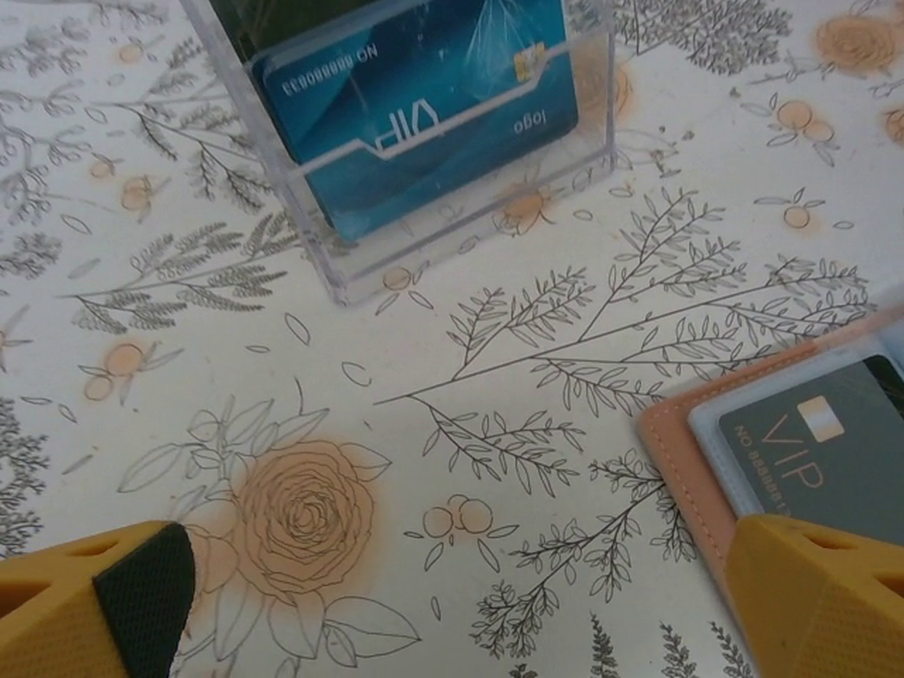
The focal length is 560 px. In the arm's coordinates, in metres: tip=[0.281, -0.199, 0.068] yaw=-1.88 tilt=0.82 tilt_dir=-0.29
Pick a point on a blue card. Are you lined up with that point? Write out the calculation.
Blue card: at (425, 99)
Spot straight below the gripper: (464, 552)
Offset right in the picture ≈ -0.007 m
Offset up in the picture ≈ 0.122 m
Picture right, in the arm's axes = (cos(yaw), sin(yaw)) = (cos(-1.88), sin(-1.88)) = (-0.304, -0.953)
Picture up, in the arm's axes = (-sin(yaw), cos(yaw)) = (0.953, -0.304)
Move = offset right * picture right + offset up * picture up = -0.007 * (-0.304, -0.953) + 0.122 * (0.953, -0.304) = (0.118, -0.030) m
New position = tip + move = (0.281, -0.199) + (0.118, -0.030) = (0.399, -0.229) m
Length of the move = sqrt(0.118^2 + (-0.030)^2) = 0.122 m
Lined up (within 0.02 m)? 0.122 >= 0.02, so no
